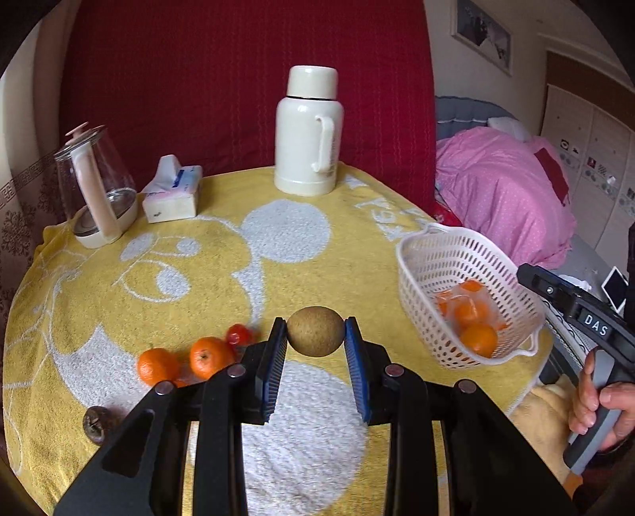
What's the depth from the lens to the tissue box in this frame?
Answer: approximately 33.3 cm
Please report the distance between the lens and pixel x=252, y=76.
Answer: approximately 68.6 cm
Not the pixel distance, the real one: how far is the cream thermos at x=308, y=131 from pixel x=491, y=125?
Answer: approximately 185.3 cm
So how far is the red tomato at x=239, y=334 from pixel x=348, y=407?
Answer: approximately 11.3 cm
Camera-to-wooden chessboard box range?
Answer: not in this picture
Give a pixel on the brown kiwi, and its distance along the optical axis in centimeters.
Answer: x=316, y=337, 10.8 cm
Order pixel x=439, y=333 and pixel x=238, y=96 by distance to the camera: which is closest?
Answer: pixel x=439, y=333
